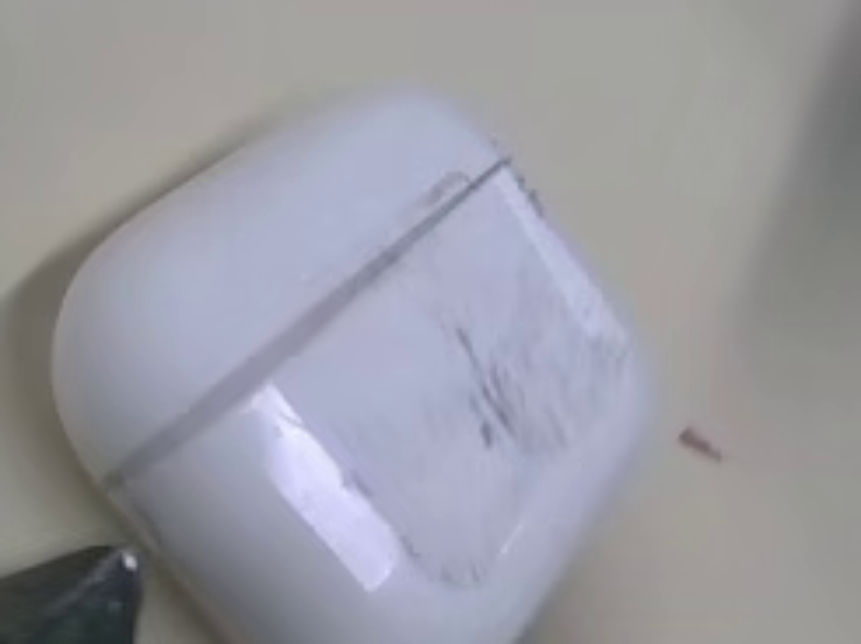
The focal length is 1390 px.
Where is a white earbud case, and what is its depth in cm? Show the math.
Position in the image: (351, 397)
Edges: (190, 178), (531, 617)
Span in pixels = √((531 - 190)² + (617 - 178)²) = 556 px
Physical span ≈ 4.5 cm
Distance = focal length · physical span / span in pixels = 1390 · 4.5 / 556 = 11.2 cm
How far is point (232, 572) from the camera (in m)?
0.102
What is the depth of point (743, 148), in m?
0.203
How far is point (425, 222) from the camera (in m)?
0.119
